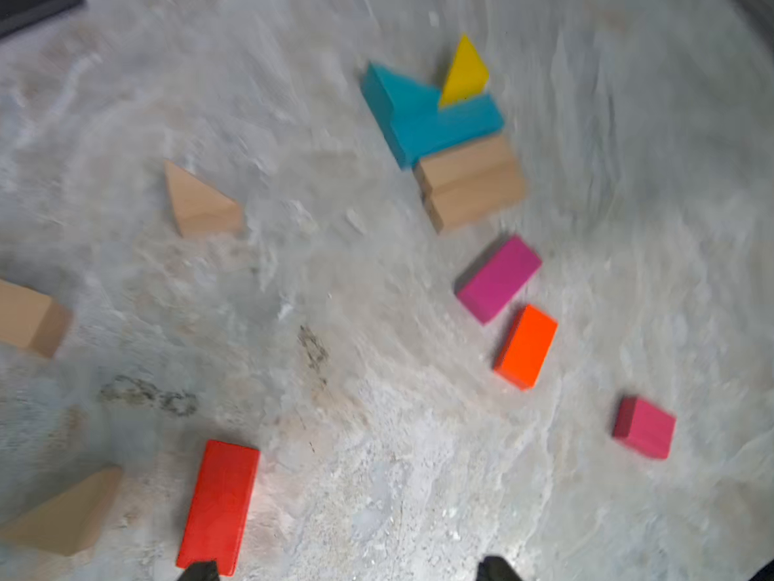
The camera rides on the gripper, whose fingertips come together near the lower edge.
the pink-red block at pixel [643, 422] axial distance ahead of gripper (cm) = 17.0
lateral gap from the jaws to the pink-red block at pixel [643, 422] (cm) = right 19.7
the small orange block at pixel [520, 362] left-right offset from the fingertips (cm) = right 11.6
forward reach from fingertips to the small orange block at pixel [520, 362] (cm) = 18.7
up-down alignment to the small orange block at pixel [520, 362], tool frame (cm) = down 6.2
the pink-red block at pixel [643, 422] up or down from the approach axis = down
